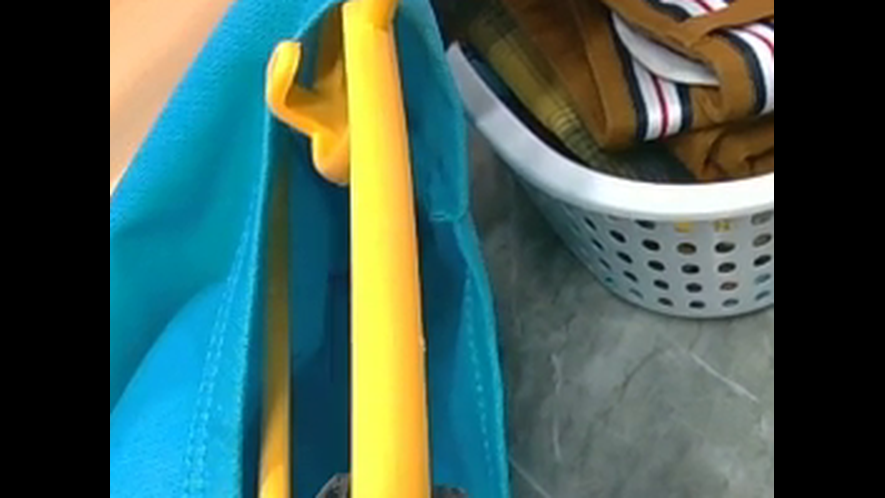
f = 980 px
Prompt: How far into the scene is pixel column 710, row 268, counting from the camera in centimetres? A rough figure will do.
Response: 32 cm

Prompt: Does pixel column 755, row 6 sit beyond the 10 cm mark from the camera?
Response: Yes

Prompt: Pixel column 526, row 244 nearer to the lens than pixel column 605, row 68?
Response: No

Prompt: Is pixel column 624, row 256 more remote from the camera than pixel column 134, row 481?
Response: Yes

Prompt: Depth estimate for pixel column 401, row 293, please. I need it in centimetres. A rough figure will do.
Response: 14 cm

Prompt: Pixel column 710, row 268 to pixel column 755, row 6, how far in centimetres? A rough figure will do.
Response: 8 cm

